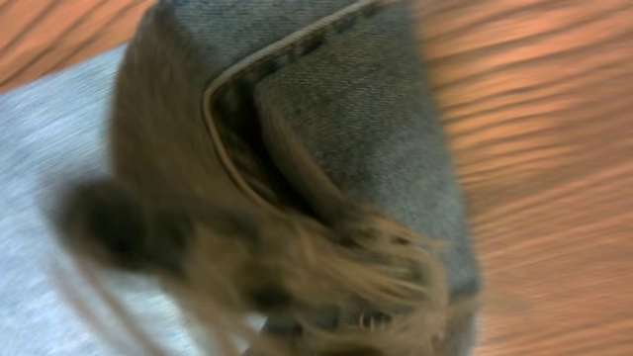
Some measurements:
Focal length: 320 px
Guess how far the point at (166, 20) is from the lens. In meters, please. About 0.120 m from the camera.
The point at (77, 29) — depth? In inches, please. It's 4.9 in away.
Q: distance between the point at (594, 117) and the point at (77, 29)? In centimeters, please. That's roughly 20.1 cm.
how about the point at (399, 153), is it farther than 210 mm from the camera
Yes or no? no
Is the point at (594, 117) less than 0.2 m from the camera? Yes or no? yes
